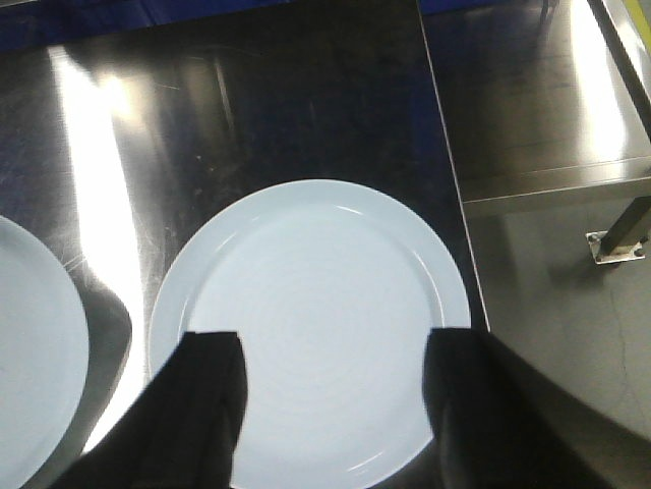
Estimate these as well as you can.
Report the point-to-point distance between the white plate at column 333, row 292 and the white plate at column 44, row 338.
0.189 m
